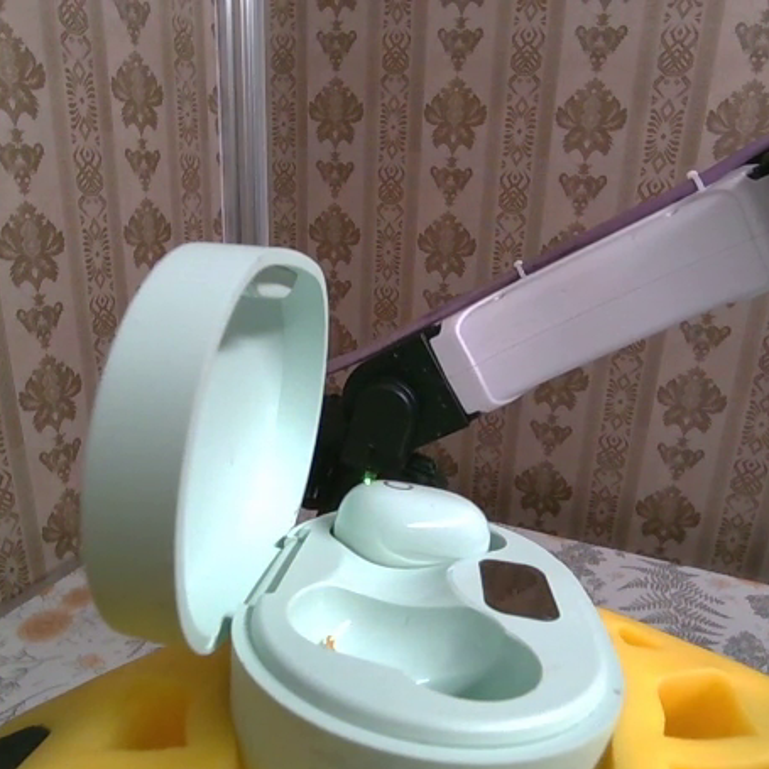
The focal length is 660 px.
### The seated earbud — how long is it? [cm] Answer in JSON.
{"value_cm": 2.0}

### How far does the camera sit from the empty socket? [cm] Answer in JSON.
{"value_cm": 6.9}

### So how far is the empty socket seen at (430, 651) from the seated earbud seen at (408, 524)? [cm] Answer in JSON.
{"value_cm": 1.7}

